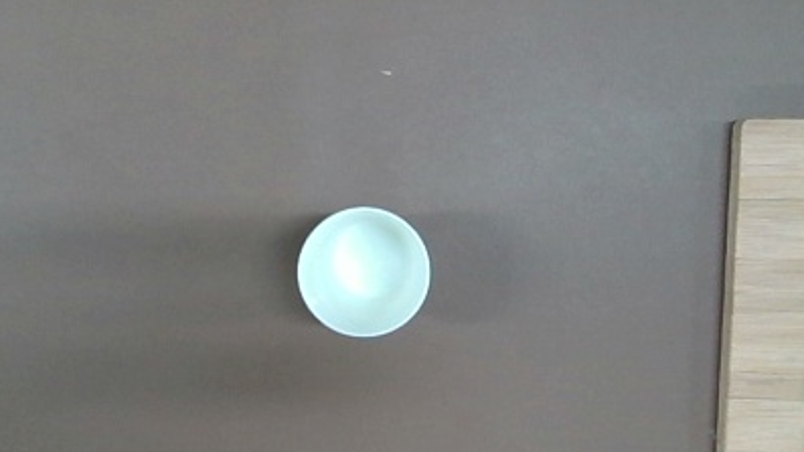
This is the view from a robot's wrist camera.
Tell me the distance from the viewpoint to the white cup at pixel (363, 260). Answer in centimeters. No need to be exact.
50
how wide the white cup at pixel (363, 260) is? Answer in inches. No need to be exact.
3
